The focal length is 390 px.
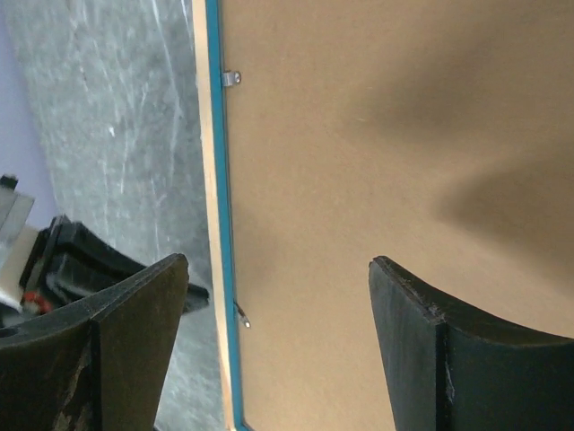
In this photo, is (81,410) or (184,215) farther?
(184,215)

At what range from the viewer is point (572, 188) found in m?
0.131

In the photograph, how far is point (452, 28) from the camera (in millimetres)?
146

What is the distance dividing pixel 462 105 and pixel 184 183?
243 mm

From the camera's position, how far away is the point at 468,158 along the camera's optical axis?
6.04 inches

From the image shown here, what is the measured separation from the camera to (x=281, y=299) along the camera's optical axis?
0.263m

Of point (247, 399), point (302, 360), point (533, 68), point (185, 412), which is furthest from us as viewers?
point (185, 412)

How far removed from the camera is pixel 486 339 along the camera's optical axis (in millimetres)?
66

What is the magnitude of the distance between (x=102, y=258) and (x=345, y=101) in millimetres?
212

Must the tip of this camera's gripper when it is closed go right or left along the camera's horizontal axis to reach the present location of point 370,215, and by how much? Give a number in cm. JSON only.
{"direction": "right", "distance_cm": 4.5}

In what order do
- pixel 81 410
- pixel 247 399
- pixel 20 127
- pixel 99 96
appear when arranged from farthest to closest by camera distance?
pixel 20 127
pixel 99 96
pixel 247 399
pixel 81 410

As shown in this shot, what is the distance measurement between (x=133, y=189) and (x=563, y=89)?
1.266 feet

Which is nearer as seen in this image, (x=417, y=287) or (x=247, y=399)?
(x=417, y=287)

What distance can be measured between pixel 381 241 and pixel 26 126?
2.258ft

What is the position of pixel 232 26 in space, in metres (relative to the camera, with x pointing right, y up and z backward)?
(-0.032, 0.111, -0.228)

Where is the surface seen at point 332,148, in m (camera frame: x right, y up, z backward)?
(0.024, 0.035, -0.202)

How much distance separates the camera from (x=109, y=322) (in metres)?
0.087

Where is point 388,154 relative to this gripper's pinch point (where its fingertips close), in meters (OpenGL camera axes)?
(0.050, 0.046, -0.030)

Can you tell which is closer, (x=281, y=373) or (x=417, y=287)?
(x=417, y=287)

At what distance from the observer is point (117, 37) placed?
1.152 ft

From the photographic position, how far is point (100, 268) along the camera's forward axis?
28.7 centimetres

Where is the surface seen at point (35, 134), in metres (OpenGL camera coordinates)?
(-0.428, 0.138, -0.663)

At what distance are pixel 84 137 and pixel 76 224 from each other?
247 mm

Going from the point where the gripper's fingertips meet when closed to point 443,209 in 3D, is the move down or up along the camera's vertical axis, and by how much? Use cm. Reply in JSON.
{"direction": "up", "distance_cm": 2.0}

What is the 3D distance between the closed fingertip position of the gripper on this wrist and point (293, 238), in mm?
90

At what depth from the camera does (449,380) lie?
0.074m

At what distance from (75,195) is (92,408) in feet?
1.859
